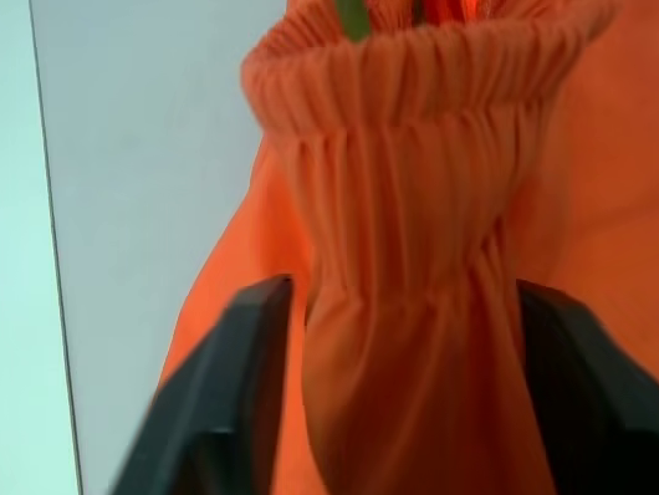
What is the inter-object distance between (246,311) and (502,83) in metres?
0.050

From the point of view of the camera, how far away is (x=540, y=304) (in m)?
0.075

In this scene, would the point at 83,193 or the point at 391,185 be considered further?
the point at 83,193

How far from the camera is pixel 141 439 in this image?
0.207 ft

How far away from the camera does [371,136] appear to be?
68mm

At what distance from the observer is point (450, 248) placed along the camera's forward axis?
7.3 centimetres

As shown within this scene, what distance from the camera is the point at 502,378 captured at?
7.4 cm

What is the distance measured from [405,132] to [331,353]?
3.5cm

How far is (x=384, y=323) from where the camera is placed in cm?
7.4

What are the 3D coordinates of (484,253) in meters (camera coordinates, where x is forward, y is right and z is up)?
(0.076, 0.024, -0.001)

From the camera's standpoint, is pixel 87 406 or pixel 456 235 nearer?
pixel 456 235

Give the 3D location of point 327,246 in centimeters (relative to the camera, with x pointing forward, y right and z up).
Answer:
(7.5, 0.0, 0.0)

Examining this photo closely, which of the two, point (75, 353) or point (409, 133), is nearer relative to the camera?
point (409, 133)

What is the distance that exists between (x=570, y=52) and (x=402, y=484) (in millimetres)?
70

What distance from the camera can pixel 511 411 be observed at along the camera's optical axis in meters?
0.073

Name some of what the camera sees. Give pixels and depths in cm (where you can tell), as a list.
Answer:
- shorts (408, 279): 7.3 cm
- hanger (348, 1)

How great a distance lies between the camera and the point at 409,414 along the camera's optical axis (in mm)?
73
